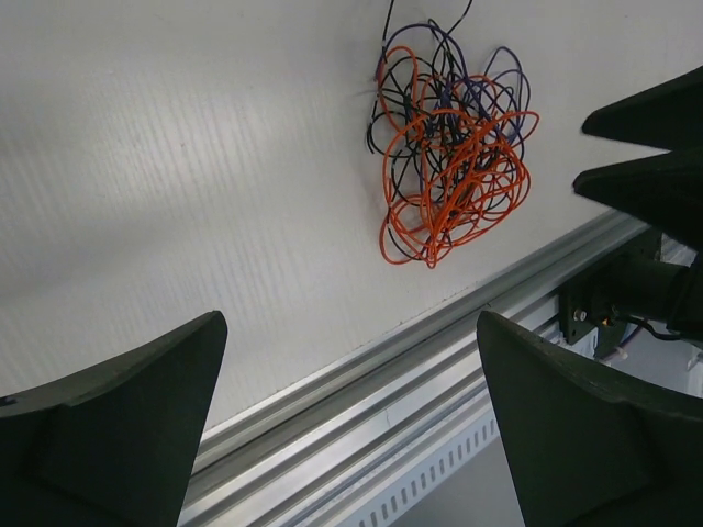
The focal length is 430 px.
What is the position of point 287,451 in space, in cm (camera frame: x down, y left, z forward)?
(11.9, 4.4, 28.1)

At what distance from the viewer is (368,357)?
30.7 centimetres

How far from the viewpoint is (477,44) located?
303 mm

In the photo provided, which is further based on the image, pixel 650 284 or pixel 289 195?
pixel 650 284

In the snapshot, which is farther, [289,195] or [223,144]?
[289,195]

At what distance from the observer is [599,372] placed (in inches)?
3.55

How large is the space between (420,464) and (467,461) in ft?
0.22

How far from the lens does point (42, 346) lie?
195 mm

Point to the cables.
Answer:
[450,165]

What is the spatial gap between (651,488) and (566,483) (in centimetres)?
2.8

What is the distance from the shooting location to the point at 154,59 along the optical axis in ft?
0.64

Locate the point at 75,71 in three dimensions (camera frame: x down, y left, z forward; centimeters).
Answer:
(-8.4, 11.8, 18.1)

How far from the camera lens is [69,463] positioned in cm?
6.9

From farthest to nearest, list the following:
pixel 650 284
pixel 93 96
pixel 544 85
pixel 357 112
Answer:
pixel 650 284 → pixel 544 85 → pixel 357 112 → pixel 93 96

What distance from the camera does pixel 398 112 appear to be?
27.6 centimetres

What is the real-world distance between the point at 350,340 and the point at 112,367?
209 millimetres

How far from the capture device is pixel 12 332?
0.19m

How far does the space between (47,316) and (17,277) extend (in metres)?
0.02
